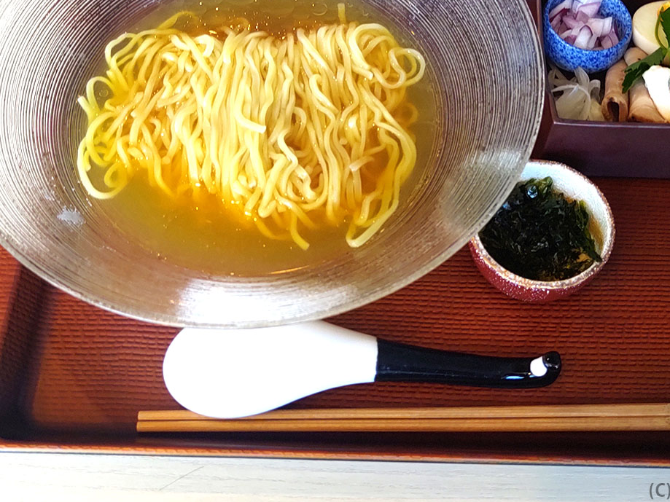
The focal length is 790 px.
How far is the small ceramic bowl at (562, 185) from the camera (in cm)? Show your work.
Endpoints: (590, 180), (506, 295)
Actual size ≈ 7.0 cm
Size in pixels = √((590 - 506)² + (295 - 180)²) = 142 px
Depth = focal length × actual size / size in pixels = 790 × 7.0 / 142 = 38.9 cm
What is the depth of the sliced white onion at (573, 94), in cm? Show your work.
Endpoints: (550, 85), (601, 85)
Actual size ≈ 2.8 cm
Size in pixels = 601 - 550 = 51 px
Depth = focal length × actual size / size in pixels = 790 × 2.8 / 51 = 43.4 cm
